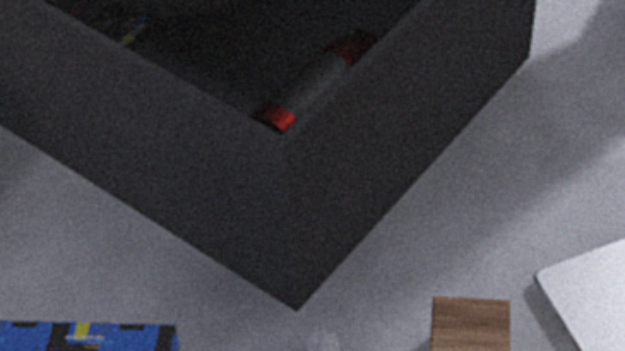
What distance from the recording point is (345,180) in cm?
81.3

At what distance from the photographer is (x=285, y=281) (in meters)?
0.831

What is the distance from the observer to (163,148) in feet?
2.681

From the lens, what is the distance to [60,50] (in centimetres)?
82.0

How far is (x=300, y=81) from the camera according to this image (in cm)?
92.2

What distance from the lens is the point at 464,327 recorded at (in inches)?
30.66
